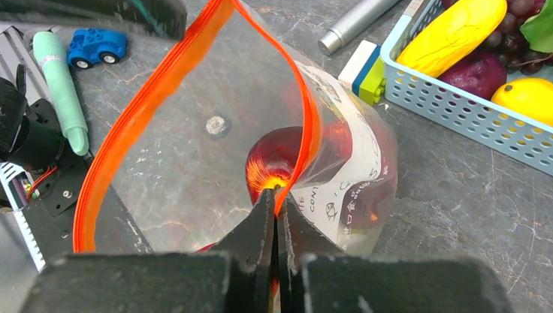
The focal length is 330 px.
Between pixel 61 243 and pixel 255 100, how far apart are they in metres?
0.309

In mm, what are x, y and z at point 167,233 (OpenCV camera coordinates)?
(-134, 94, 398)

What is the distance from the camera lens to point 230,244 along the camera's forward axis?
8.3 cm

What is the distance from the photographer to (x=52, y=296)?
0.105 feet

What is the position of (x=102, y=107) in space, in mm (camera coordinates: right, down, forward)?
(-263, -74, 492)

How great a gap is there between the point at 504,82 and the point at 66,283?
1.363 ft

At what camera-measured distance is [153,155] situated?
44.3 cm

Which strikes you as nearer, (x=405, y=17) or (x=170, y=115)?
(x=405, y=17)

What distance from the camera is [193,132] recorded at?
0.444 metres

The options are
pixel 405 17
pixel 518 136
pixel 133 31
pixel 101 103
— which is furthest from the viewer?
pixel 101 103

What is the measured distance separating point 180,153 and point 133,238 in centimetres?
12.1

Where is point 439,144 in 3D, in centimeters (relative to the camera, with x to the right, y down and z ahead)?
(18.9, -1.4, 37.2)

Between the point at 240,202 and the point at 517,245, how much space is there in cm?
29.7

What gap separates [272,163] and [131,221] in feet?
0.893

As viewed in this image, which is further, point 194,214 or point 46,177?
point 46,177

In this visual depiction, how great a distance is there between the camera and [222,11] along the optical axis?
132mm

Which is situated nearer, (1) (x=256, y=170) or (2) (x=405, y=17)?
(1) (x=256, y=170)

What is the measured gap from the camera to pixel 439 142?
14.71 inches

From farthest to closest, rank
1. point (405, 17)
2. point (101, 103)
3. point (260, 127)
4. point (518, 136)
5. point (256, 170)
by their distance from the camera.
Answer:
point (101, 103) → point (260, 127) → point (405, 17) → point (518, 136) → point (256, 170)

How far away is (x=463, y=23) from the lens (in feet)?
1.001

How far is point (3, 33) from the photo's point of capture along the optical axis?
0.600 m

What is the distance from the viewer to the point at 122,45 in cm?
50.8

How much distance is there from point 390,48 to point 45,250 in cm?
48.2
